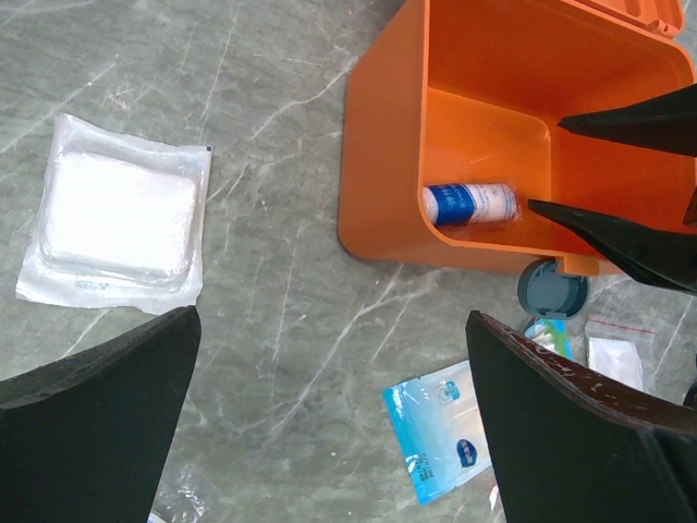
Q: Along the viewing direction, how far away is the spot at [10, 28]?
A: Close to 275 millimeters.
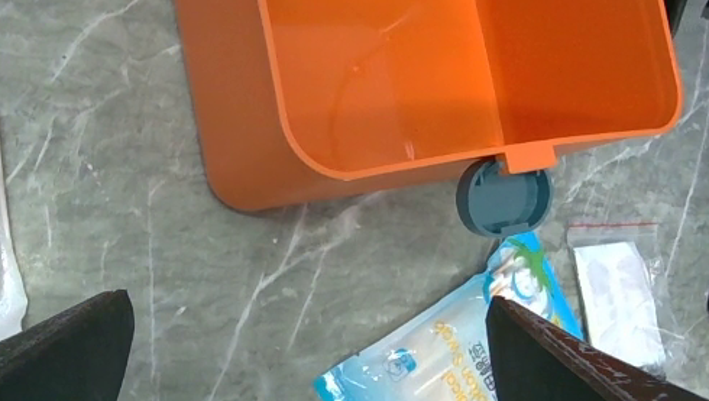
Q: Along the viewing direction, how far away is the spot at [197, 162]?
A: Close to 327 millimeters.
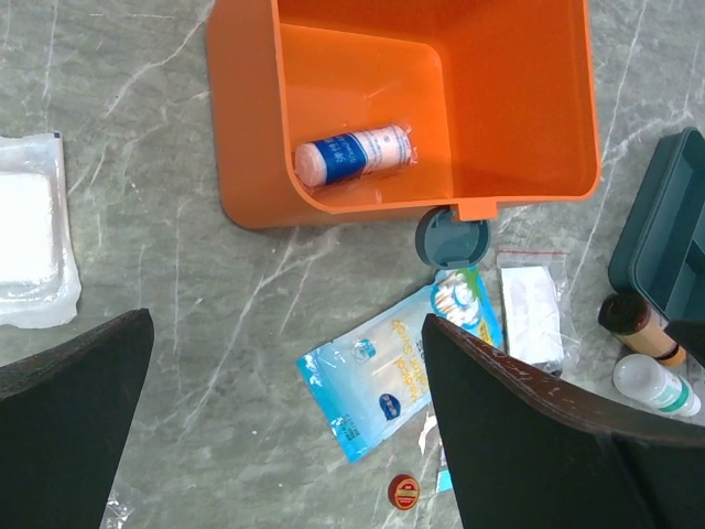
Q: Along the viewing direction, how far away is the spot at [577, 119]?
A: Close to 324 millimeters.
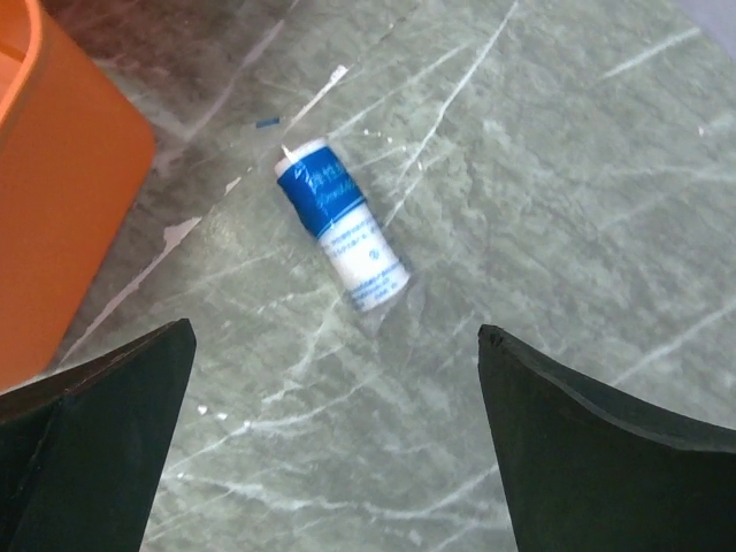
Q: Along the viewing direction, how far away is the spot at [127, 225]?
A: Close to 251 millimeters.
